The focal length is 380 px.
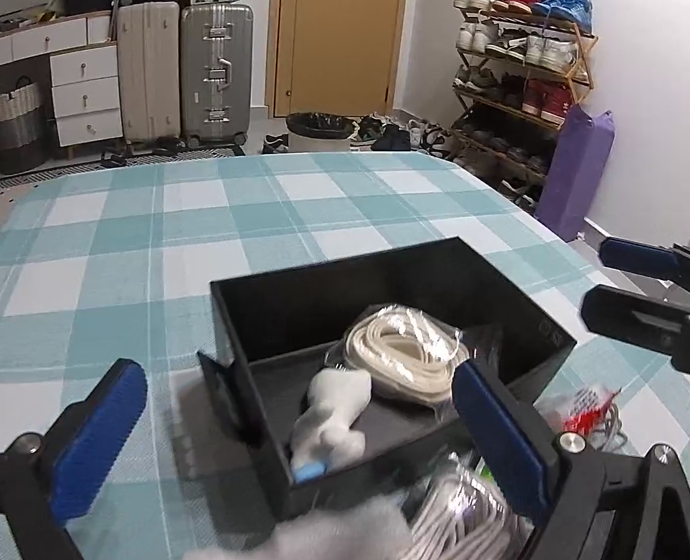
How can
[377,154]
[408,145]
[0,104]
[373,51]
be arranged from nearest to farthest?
1. [377,154]
2. [0,104]
3. [408,145]
4. [373,51]

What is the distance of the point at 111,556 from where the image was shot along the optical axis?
12.3 centimetres

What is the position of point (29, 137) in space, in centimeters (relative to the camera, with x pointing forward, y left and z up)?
(129.3, 152.1, 68.0)

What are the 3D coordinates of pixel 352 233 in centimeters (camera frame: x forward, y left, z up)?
(39.9, -0.8, 4.8)

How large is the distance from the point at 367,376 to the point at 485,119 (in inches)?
71.77

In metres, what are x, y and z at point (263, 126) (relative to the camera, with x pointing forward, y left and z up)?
(2.087, 0.466, 0.902)

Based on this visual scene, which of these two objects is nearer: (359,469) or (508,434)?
(508,434)

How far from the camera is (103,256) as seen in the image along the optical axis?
306 millimetres

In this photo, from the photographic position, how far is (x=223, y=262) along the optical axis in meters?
0.326

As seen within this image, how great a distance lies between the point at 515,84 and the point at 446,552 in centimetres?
178.5

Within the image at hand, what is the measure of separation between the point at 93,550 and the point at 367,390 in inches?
6.99

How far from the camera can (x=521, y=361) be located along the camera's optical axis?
22.5 cm

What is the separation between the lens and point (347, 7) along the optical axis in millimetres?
1988

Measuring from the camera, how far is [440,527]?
14.5 centimetres

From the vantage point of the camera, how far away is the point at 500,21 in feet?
4.454

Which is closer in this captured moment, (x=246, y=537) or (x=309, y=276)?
(x=246, y=537)

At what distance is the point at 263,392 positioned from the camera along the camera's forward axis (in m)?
0.225

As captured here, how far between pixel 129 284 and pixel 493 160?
5.784 feet

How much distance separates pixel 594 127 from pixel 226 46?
5.238 ft

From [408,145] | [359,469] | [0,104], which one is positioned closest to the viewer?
[359,469]

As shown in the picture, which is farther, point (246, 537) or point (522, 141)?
point (522, 141)

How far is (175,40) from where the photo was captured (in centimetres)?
135.8

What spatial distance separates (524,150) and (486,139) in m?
0.214
